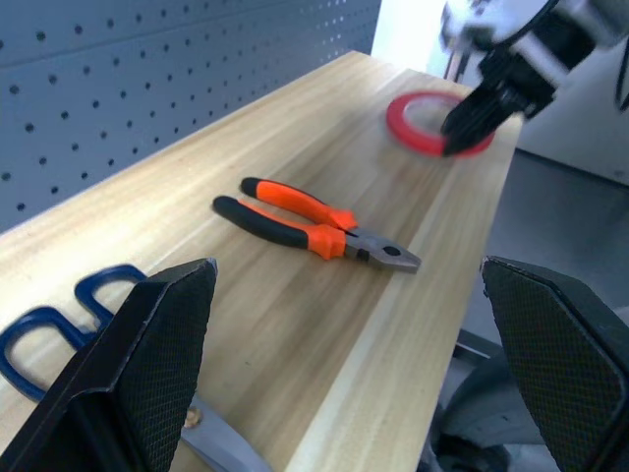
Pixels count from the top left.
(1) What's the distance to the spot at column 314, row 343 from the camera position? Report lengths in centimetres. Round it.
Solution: ~24 centimetres.
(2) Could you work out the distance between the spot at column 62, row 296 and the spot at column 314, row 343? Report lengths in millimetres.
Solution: ~160 millimetres.
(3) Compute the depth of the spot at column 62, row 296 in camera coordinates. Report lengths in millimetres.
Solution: ~241 millimetres.
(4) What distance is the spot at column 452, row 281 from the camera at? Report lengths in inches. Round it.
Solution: ~12 inches.
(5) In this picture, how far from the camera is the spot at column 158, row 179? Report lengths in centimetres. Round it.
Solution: ~34 centimetres.
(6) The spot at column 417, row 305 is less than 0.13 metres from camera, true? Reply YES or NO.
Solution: NO.
